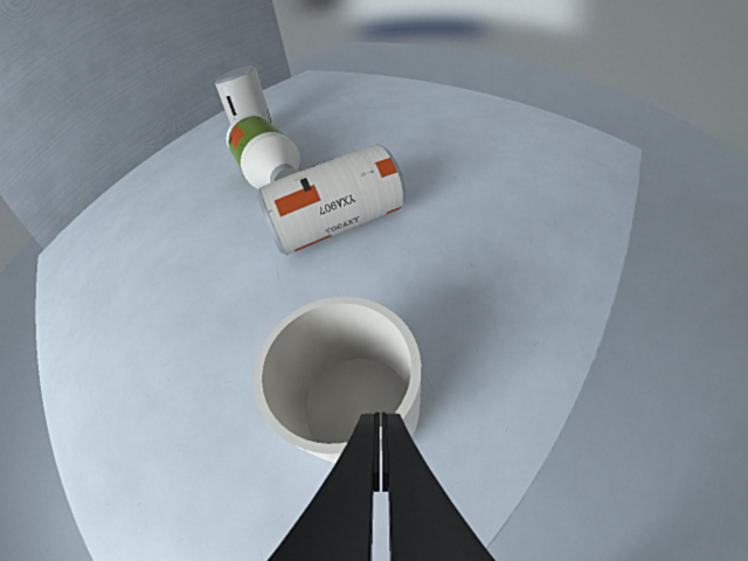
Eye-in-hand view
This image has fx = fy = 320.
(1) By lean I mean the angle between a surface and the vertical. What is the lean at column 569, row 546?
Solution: 90°
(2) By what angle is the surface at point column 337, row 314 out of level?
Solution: 90°
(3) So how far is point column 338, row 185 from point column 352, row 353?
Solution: 134 millimeters
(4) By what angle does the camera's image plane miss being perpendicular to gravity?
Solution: 39°
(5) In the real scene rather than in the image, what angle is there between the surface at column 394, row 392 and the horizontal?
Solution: 0°
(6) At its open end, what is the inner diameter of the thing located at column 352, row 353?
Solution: 71 millimeters
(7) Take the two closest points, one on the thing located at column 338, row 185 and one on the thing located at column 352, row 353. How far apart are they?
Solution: 100 millimeters
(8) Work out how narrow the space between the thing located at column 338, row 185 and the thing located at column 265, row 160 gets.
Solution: 19 millimeters
